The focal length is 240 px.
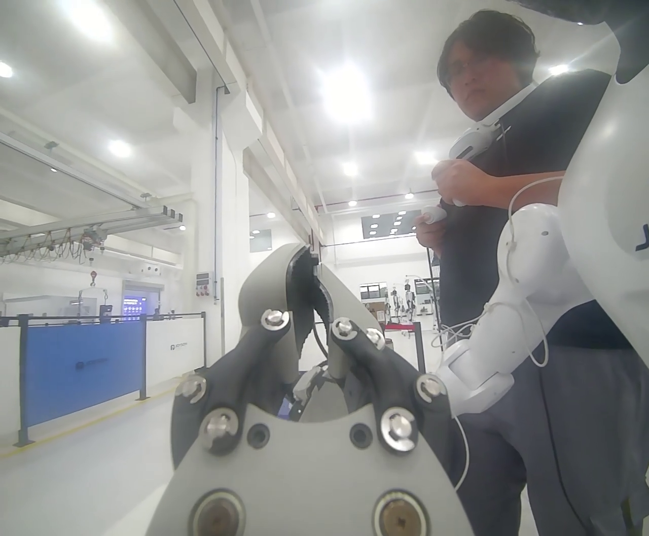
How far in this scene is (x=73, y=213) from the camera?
16.374 feet

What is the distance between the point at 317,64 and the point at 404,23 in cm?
203.0

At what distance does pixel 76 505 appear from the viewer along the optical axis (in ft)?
4.076

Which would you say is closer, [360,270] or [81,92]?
[81,92]

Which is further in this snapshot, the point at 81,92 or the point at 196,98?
the point at 196,98

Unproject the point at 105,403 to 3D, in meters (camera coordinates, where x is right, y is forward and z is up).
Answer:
(-2.636, 2.854, -1.701)

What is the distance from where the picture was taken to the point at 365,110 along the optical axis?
20.820 feet

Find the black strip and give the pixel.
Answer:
[322, 347]

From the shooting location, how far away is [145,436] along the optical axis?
2.140m

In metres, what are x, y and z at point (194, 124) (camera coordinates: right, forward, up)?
(-2.877, 5.586, 3.402)

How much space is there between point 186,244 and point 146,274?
6.698 ft

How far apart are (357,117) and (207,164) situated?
4.140 meters

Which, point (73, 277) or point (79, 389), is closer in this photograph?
point (79, 389)

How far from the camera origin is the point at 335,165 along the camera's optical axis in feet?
26.176

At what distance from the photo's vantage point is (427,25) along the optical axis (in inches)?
182.23

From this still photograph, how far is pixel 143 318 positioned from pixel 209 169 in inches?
136.74

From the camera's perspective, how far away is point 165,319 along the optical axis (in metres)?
3.785

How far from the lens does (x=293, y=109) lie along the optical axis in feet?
20.511
